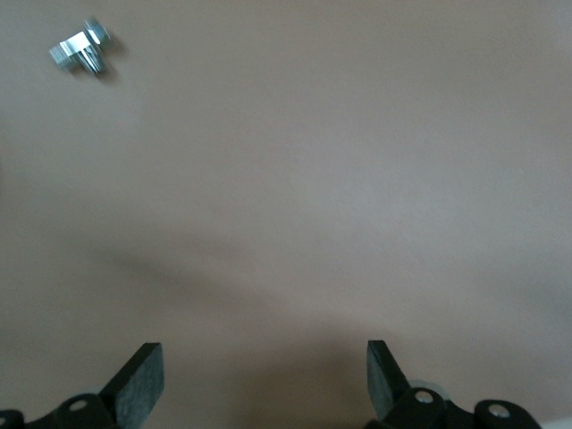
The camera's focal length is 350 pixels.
* **measured fingertip distance to the metal fitting seen at <83, 49>:** 0.34 m
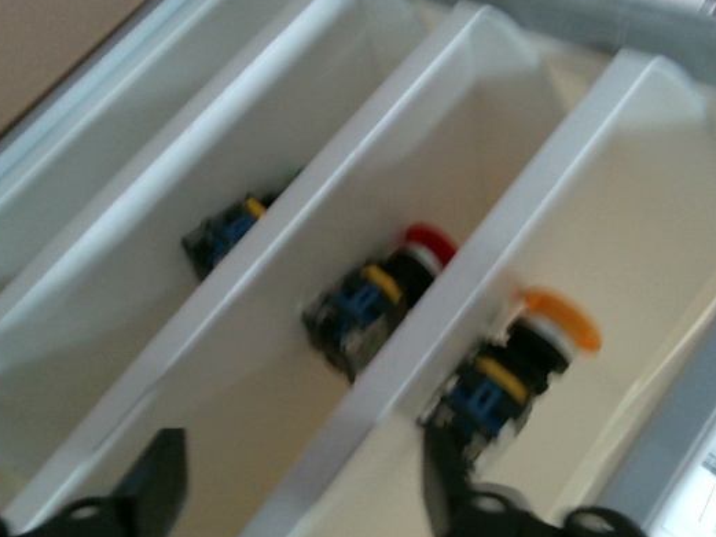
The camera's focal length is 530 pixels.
* **measured fingertip distance to the orange-capped button seen at <557, 316>:** 0.12 m
